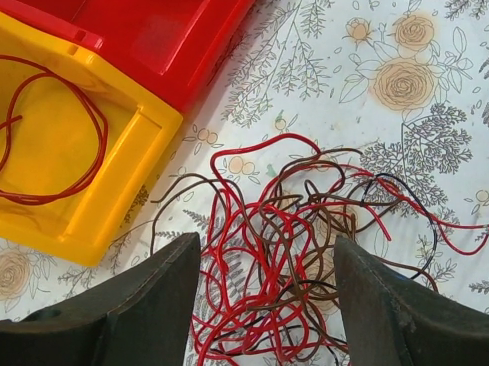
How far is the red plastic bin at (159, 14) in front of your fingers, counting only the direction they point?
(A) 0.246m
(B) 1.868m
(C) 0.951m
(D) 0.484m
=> (A)
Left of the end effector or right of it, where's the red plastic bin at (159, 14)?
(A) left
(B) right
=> (A)
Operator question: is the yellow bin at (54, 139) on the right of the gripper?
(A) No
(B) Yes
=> (A)
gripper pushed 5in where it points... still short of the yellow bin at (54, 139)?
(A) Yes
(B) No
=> (A)
